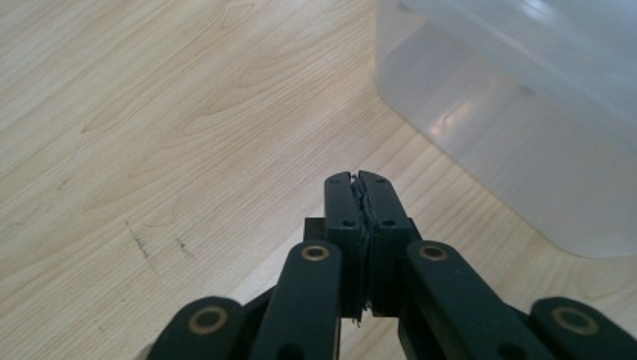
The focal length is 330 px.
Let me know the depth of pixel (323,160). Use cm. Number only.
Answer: 20.7
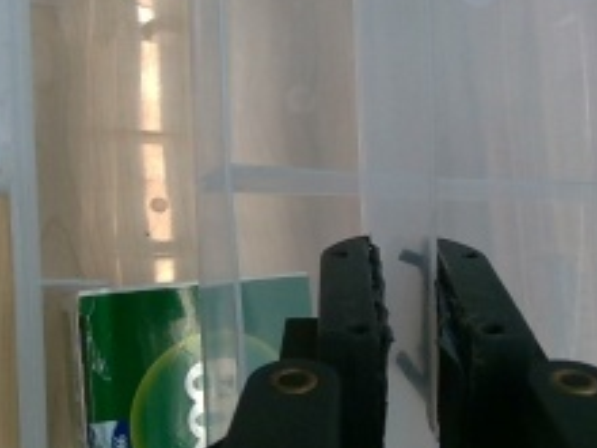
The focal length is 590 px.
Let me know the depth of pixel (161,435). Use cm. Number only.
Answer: 17.6
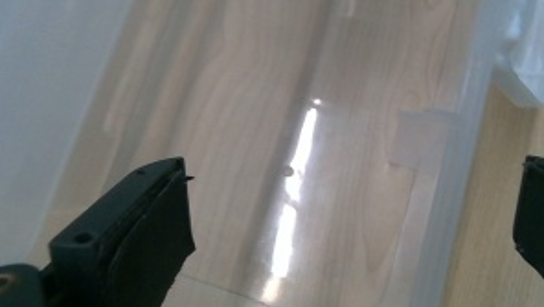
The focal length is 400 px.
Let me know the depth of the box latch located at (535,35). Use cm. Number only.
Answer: 15.9
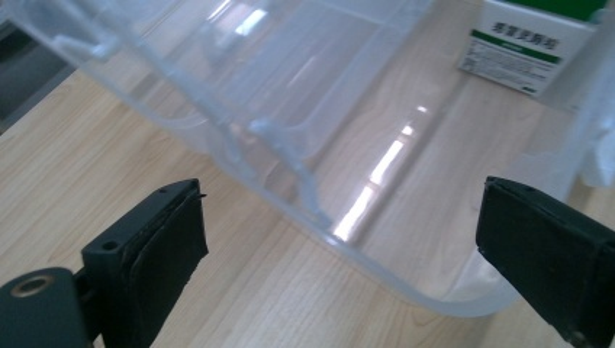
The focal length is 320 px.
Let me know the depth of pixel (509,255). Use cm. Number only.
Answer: 8.3
